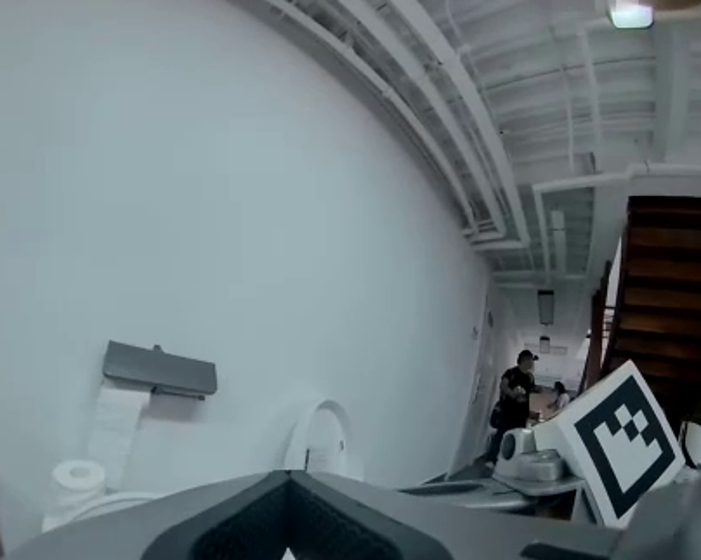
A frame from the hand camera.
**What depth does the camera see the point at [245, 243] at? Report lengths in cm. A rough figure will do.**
77

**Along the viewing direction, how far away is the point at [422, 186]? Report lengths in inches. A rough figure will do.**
69

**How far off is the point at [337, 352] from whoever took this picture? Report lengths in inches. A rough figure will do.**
41

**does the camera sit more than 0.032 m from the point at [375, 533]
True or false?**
true

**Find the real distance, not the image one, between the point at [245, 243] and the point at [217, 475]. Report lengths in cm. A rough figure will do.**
75

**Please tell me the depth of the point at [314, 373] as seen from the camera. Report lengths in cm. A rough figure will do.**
93

